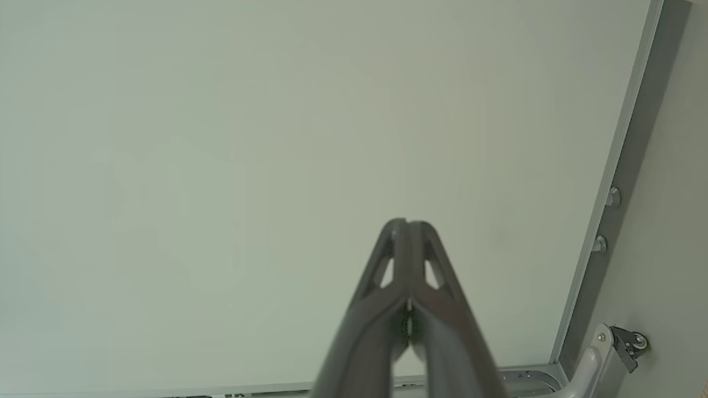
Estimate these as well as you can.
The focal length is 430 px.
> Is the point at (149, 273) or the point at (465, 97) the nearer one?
The point at (465, 97) is closer to the camera.
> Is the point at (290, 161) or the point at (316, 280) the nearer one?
The point at (290, 161) is closer to the camera.
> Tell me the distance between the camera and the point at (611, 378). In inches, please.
It's roughly 31.2 in from the lens.
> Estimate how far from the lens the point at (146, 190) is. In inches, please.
Maybe 27.2 in.
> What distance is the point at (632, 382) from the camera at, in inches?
About 28.9 in from the camera.
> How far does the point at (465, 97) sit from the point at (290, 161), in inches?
Looks like 11.2 in.
